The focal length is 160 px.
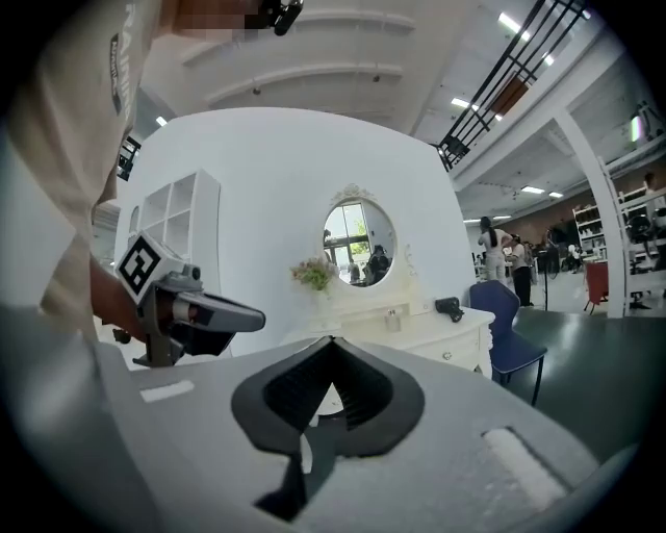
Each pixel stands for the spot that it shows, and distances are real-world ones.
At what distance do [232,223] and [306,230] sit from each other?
0.569 metres

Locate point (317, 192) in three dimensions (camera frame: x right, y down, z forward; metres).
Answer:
(-0.104, -0.476, 0.991)

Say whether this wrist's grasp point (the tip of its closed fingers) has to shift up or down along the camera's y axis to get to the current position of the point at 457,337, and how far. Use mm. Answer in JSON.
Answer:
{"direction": "down", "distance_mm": 233}

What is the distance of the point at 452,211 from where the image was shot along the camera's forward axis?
3.329ft

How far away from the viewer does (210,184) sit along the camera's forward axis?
0.920 m

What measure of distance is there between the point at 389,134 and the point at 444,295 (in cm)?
133.5

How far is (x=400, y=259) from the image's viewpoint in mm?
923

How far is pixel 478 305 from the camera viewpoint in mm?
820

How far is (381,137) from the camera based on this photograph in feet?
3.452

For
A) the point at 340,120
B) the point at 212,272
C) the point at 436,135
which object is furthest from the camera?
the point at 436,135

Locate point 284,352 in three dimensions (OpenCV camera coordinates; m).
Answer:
(-0.028, 0.050, 0.080)

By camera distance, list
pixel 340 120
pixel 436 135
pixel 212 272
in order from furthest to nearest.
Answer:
1. pixel 436 135
2. pixel 340 120
3. pixel 212 272

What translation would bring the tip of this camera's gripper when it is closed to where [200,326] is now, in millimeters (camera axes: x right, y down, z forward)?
(-143, 18, 33)

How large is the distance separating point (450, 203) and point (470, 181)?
226.8 centimetres

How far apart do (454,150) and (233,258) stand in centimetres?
434.3

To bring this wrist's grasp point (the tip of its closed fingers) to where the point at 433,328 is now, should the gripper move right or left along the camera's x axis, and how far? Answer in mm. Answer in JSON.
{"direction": "right", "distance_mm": 430}

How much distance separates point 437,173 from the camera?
1044mm

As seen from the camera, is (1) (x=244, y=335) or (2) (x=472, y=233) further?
(2) (x=472, y=233)

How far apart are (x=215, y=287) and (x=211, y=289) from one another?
4.2 centimetres

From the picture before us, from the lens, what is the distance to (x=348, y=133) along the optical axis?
1.049 metres

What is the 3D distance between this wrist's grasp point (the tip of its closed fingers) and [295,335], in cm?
78.8

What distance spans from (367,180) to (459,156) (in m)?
3.280

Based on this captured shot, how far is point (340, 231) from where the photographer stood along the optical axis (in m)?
0.995

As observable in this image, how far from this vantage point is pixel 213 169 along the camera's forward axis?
105.0cm

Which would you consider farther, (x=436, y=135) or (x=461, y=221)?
(x=436, y=135)

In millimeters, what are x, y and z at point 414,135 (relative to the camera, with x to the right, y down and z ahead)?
(2416, -3806, 3618)

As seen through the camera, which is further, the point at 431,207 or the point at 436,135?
the point at 436,135
